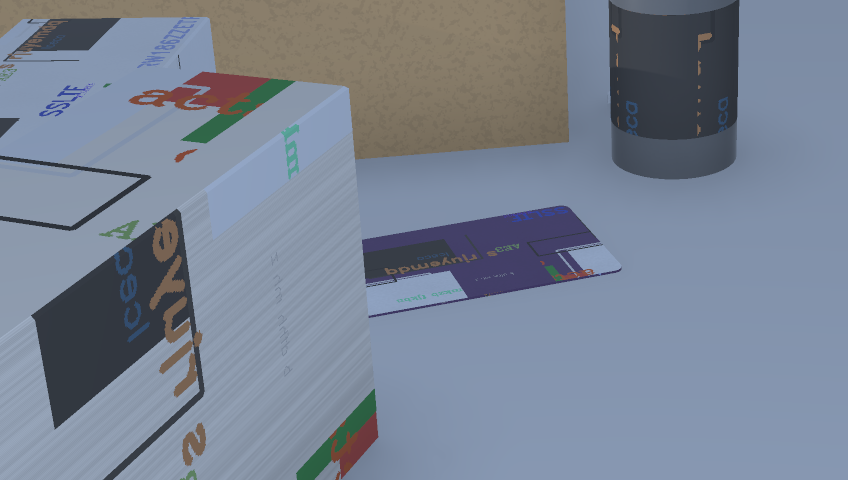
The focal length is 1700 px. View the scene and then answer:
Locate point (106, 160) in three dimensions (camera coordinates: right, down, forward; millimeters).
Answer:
(-70, -18, 376)

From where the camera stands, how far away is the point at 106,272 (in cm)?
32.8

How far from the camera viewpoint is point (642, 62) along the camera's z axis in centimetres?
58.2

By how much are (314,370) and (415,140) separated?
229 millimetres

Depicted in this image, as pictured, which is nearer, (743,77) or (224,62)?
(224,62)

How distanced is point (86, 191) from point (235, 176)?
0.104 feet

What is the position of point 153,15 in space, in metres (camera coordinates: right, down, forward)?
(-0.096, -0.080, 0.604)

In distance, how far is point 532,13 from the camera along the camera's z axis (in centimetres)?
61.2

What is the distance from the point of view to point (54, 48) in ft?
1.731

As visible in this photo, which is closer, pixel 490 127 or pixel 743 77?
pixel 490 127

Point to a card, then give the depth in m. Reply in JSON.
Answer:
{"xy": [480, 259], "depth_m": 0.546}

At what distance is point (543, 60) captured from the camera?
0.620 m

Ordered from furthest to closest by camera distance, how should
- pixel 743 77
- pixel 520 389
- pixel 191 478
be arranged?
pixel 743 77 → pixel 520 389 → pixel 191 478

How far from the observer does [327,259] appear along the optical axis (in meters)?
0.412

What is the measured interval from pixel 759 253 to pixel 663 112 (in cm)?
7.2

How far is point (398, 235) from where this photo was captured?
0.567 m

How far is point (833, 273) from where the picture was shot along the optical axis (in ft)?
1.718

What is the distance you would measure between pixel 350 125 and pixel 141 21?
0.158m
